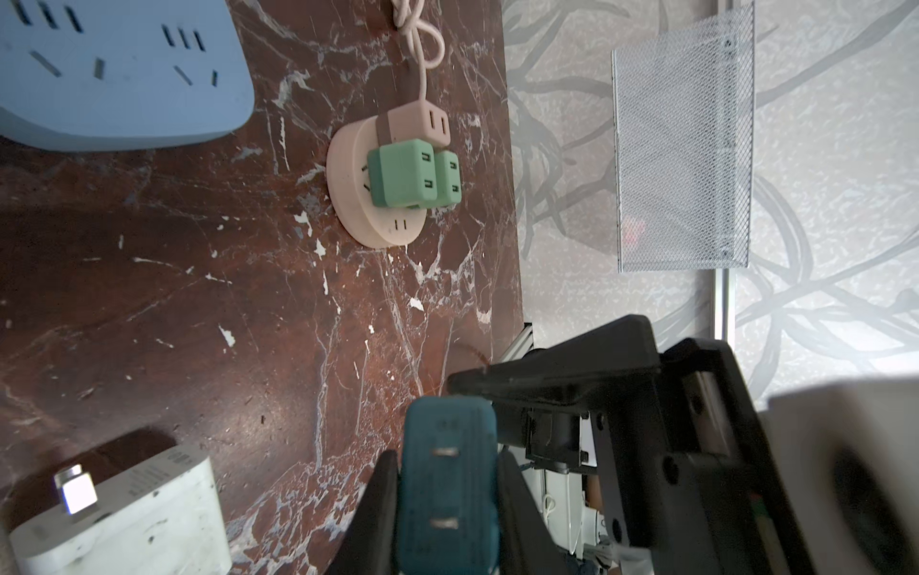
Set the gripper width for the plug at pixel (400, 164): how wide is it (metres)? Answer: Approx. 0.051 metres.
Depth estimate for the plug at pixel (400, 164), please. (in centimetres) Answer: Approx. 23.5 centimetres.
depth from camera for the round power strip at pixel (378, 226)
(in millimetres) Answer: Approx. 259 millimetres.
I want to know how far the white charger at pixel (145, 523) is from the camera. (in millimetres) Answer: Approx. 129 millimetres.
